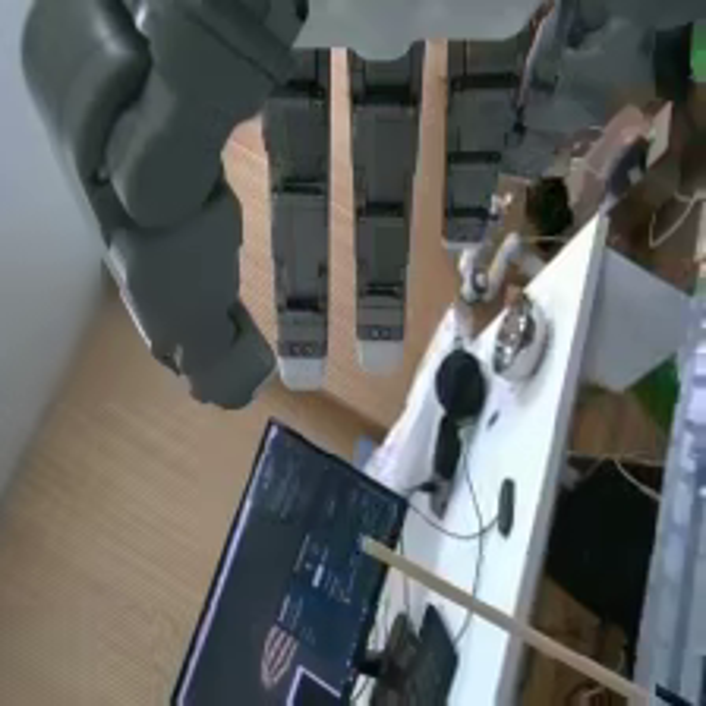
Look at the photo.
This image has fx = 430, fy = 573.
What's the distance to the spot at pixel (338, 594) from the camera position? A rough figure will do.
3 feet

Estimate how far the spot at pixel (168, 603) lies from the spot at pixel (338, 594) in the physical scene. A rough figure will do.
6 feet

Is the spot at pixel (74, 247) more distant from the camera than 5 feet? Return a boolean.
true

Say which is nearer to the lens: the spot at pixel (39, 493) or the spot at pixel (408, 663).
the spot at pixel (408, 663)

distance from camera to the spot at pixel (168, 603)? A rough figure will do.
8 feet

What is the depth value of the spot at pixel (61, 300)? A rough figure will do.
8 feet

How far is the spot at pixel (130, 329) from where the picture was taken? A rough figure will do.
9 feet

